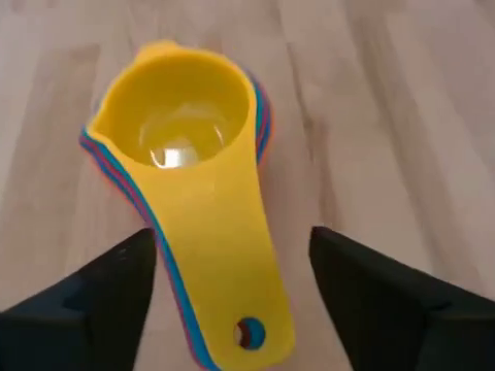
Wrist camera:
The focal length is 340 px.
**Do I correct left or right to get aligned with the yellow cup at (175,135)?**
left

**Tell me how far into the scene the yellow cup at (175,135) sits, measured from the camera.**
15.6 cm

**Teleop check: in the wrist view, should I jog up or down to line up with the yellow cup at (175,135), and how far?**
up 2.5 cm

